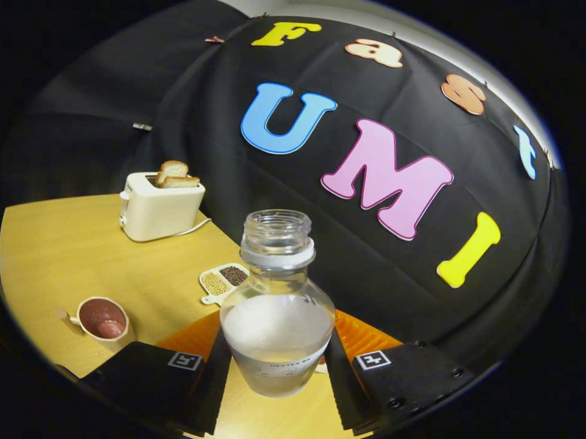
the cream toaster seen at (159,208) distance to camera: 403 millimetres
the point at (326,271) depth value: 633 millimetres
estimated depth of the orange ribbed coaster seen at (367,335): 93 millimetres
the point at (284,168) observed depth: 632 millimetres
